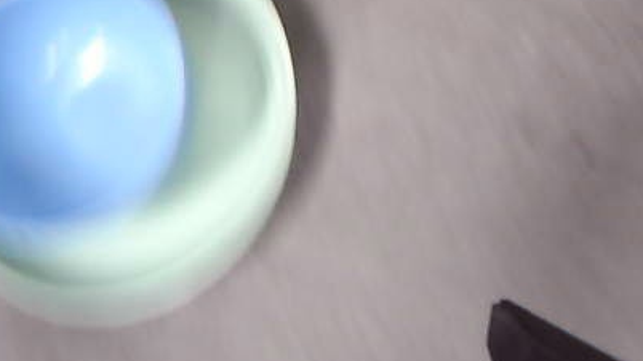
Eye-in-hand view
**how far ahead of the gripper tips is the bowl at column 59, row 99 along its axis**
26.2 centimetres

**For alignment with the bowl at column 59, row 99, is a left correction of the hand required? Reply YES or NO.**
YES

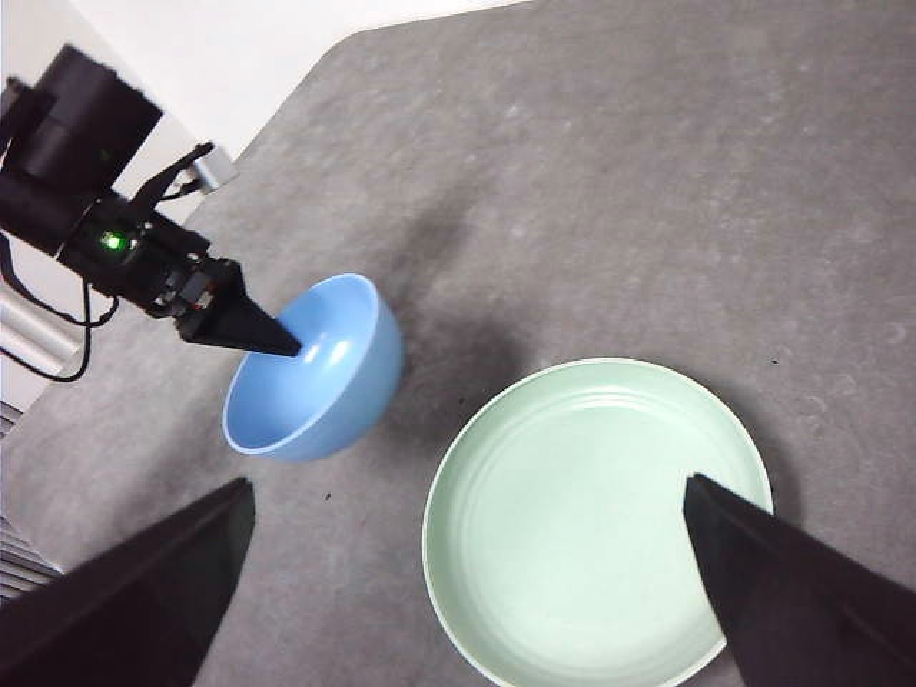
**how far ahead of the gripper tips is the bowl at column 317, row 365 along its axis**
34.4 centimetres

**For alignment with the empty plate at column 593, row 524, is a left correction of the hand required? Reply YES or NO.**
NO

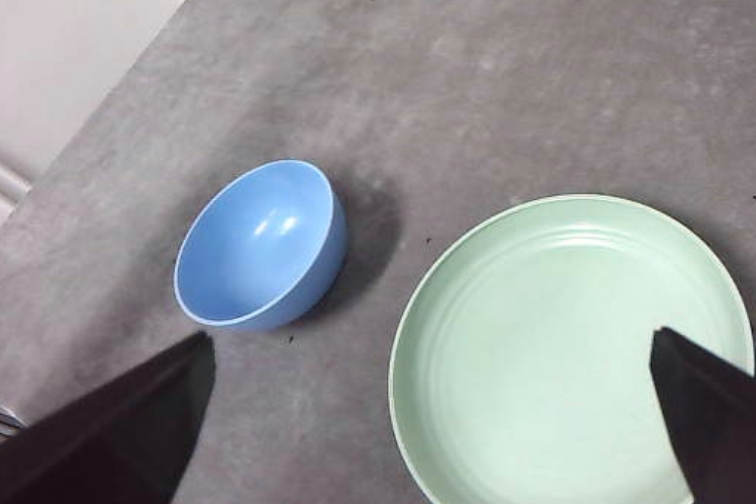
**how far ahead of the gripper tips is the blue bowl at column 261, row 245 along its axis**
37.9 centimetres

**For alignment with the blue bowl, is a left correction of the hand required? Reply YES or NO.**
YES

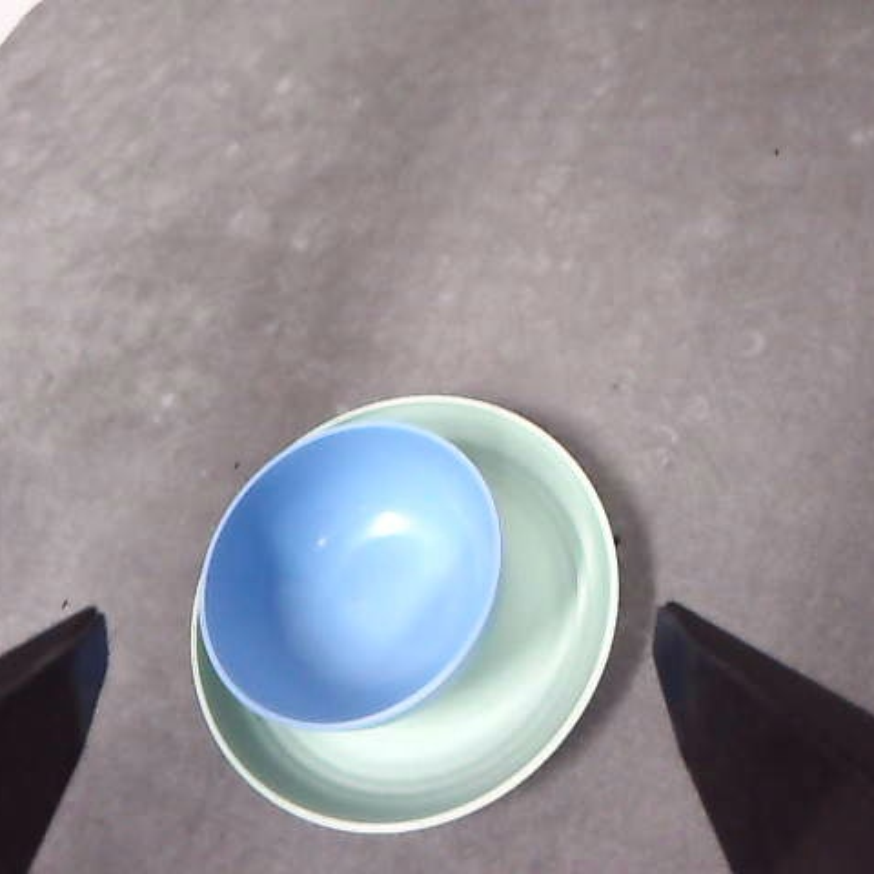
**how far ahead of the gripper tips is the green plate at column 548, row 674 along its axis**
17.9 centimetres

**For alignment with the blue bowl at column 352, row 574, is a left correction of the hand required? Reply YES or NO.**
YES

